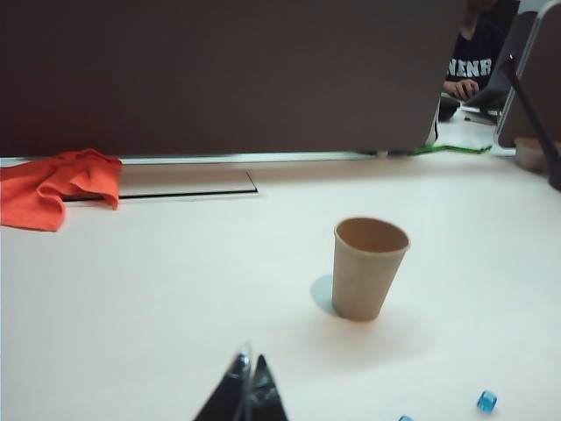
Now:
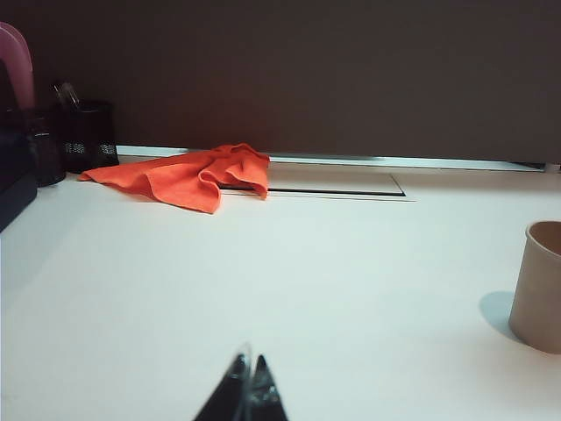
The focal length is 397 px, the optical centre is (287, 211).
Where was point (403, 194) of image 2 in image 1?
[256, 190]
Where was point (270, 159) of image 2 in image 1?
[122, 162]
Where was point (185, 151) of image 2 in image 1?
[22, 161]
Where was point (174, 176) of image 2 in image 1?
[9, 193]
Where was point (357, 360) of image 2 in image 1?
[203, 360]
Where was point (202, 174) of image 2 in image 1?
[42, 188]
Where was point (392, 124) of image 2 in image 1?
[242, 123]
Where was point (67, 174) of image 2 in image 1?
out of view
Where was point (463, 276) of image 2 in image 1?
[300, 265]
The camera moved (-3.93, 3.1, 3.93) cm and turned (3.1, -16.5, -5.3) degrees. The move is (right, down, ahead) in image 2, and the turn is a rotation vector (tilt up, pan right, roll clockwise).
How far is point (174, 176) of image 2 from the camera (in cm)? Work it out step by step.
In image 1: (9, 193)
Lens distortion: small
Without the rotation = (9, 193) rotated by (-3.1, 16.5, 5.3) degrees = (156, 198)
Disparity in y = 198 - 176 = 22 px
Pixels from centre = 198 - 211 = -13 px
Depth = (focal length * move down - pixels from centre * move ahead) / disparity = (397 * 3.1 - (-13) * 3.93) / 22 = (1230.7 - (-51.09)) / 22 = 1281.79 / 22 = 58.3 cm
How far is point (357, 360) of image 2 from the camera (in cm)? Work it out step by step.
In image 1: (203, 360)
Lens distortion: small
Without the rotation = (203, 360) rotated by (-3.1, 16.5, 5.3) degrees = (304, 378)
Disparity in x = 304 - 357 = -53 px
Pixels from centre = 304 - 287 = 17 px
Depth = (focal length * move right - pixels from centre * move ahead) / disparity = (397 * (-3.93) - 17 * 3.93) / (-53) = (-1560.21 - 66.81) / (-53) = -1627.02 / (-53) = 30.7 cm
